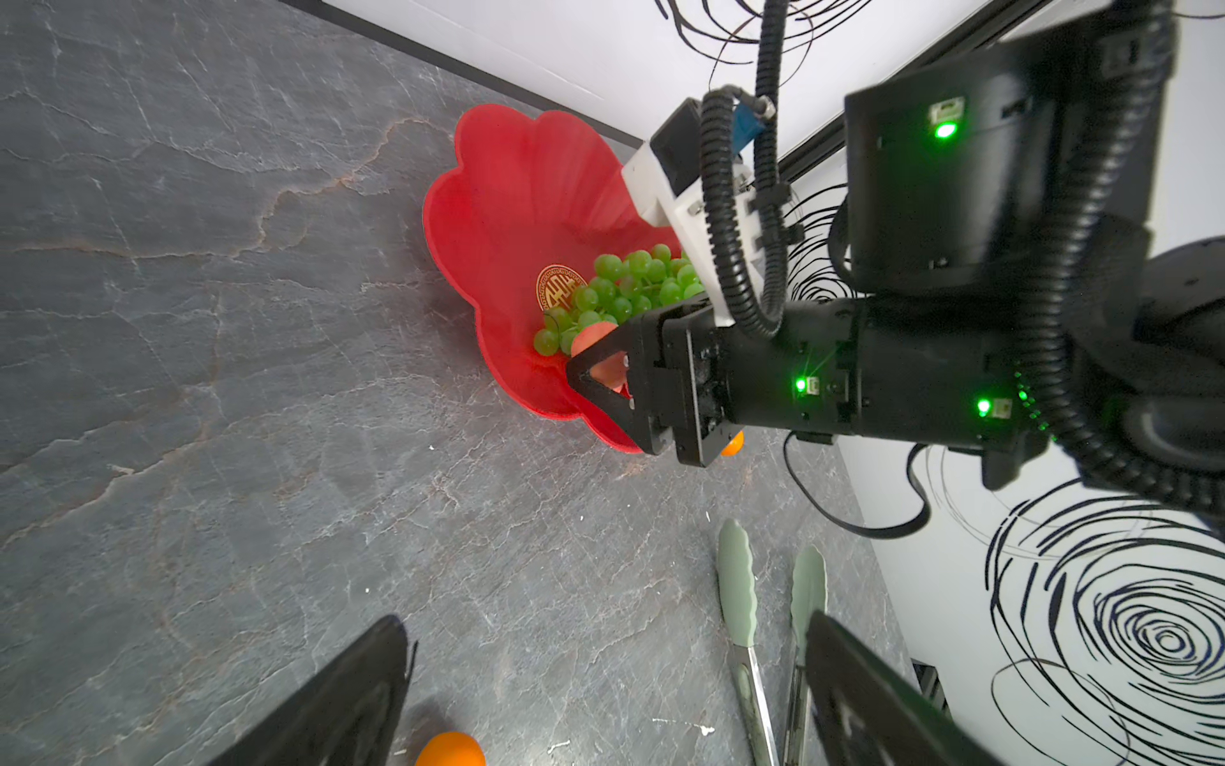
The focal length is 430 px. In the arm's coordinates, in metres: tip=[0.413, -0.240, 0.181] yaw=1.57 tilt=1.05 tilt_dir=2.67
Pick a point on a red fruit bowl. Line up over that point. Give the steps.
Red fruit bowl: at (529, 209)
Spot straight below the gripper: (388, 613)
Gap right in the image ~ 0.050 m
Gap up in the image ~ 0.273 m
Image right, in the arm's axes = (cos(yaw), sin(yaw)) = (cos(1.57), sin(1.57)) = (0.001, 1.000)
Image up, in the arm's axes = (-sin(yaw), cos(yaw)) = (-1.000, 0.001)
Move = gap right * image right + gap up * image up = 0.050 * (0.001, 1.000) + 0.273 * (-1.000, 0.001) = (-0.273, 0.050) m
Target = tip + move = (0.413, -0.240) + (-0.273, 0.050) = (0.140, -0.190) m
Distance to move = sqrt((-0.273)**2 + 0.050**2) = 0.278 m
Lined up to begin with (within 0.02 m)? 0.278 >= 0.02, so no
